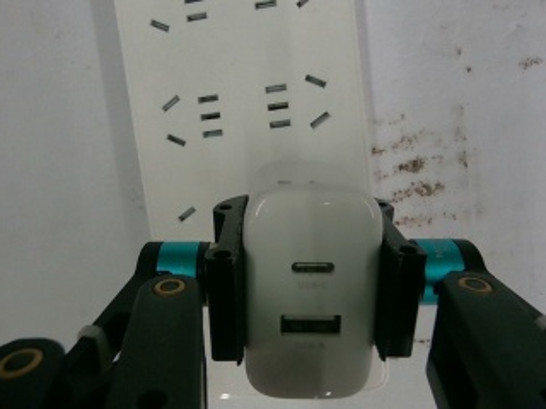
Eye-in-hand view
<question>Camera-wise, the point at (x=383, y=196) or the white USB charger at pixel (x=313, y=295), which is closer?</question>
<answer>the white USB charger at pixel (x=313, y=295)</answer>
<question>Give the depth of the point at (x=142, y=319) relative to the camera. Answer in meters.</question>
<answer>0.06m</answer>
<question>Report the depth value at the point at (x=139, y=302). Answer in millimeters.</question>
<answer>64mm</answer>
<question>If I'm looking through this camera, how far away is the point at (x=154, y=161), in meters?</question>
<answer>0.14m</answer>
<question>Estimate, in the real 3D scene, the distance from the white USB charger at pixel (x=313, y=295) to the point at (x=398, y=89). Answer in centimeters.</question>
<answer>11cm</answer>
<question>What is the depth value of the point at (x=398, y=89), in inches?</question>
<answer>6in</answer>
